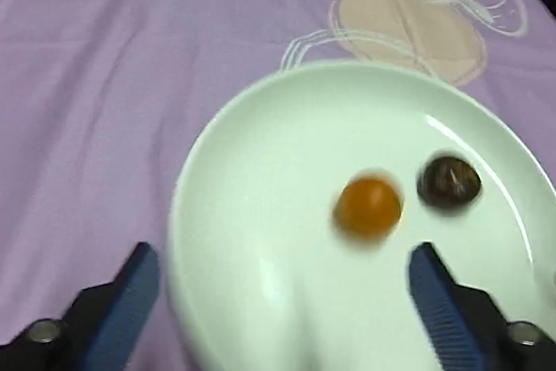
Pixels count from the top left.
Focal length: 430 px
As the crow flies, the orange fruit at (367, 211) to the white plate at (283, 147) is seven centimetres.
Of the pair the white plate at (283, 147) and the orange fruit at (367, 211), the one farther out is the white plate.
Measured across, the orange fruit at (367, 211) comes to four centimetres.
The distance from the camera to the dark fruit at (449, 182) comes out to twenty-five centimetres.
